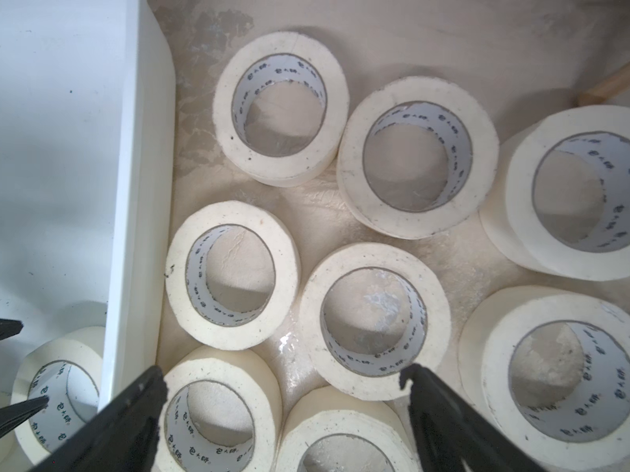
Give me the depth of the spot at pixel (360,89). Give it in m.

Maybe 0.252 m.

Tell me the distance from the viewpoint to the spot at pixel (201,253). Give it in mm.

Somewhere near 239 mm.

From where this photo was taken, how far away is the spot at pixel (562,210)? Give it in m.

Estimated at 0.247 m.

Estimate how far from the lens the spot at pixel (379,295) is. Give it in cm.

That's 25.2 cm.

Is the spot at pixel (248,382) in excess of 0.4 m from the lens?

no

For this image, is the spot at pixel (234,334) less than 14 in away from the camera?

yes

